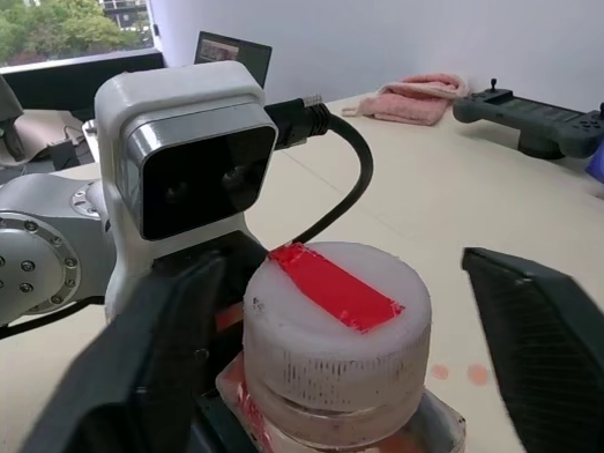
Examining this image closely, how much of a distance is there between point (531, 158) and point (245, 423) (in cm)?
66.7

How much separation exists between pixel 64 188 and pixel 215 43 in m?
0.980

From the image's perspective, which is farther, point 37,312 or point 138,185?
point 37,312

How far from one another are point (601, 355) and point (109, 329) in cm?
7.2

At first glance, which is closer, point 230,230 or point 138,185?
point 138,185

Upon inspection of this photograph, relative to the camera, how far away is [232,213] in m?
0.162

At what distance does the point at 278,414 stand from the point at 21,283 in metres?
0.178

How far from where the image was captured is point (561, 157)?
0.647 metres

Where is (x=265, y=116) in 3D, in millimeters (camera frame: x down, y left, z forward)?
(-34, 11, 137)

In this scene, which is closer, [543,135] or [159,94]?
[159,94]

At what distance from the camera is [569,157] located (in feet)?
2.131

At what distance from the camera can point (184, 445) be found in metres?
0.074

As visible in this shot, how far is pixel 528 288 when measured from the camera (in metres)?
0.077

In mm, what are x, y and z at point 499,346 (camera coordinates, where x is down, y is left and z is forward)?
(22, -37, 84)

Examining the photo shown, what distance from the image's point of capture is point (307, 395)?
0.089m

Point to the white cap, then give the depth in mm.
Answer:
[336,327], 89 mm

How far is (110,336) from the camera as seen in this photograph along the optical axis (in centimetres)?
6.8

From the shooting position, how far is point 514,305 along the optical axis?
0.081m
